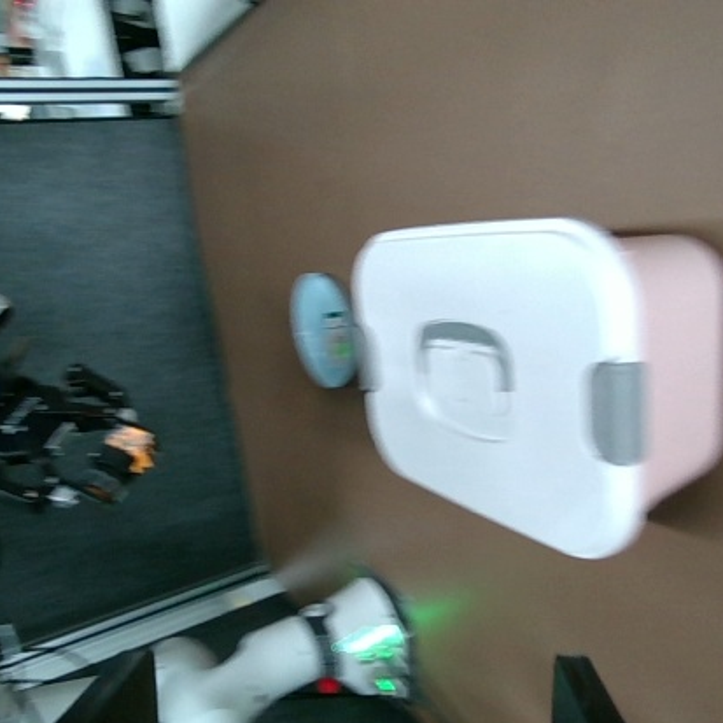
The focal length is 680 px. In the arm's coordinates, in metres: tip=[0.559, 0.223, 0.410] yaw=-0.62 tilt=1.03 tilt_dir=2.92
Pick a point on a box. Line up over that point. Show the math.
Box: pixel (517, 377)
Where the gripper would land: right of the picture
Gap right in the picture: about -0.230 m
Gap up in the picture: about -0.060 m
Picture right, in the arm's axes = (cos(yaw), sin(yaw)) = (cos(-0.62), sin(-0.62)) = (0.814, -0.581)
Picture up, in the arm's axes = (-sin(yaw), cos(yaw)) = (0.581, 0.814)
Move = gap right * picture right + gap up * picture up = -0.230 * (0.814, -0.581) + (-0.060) * (0.581, 0.814) = (-0.222, 0.085) m
Goal = tip + move = (0.559, 0.223) + (-0.222, 0.085) = (0.337, 0.308) m
Distance to move = sqrt((-0.222)^2 + 0.085^2) = 0.238 m
Lined up before the move (within 0.02 m)? 0.238 >= 0.02, so no
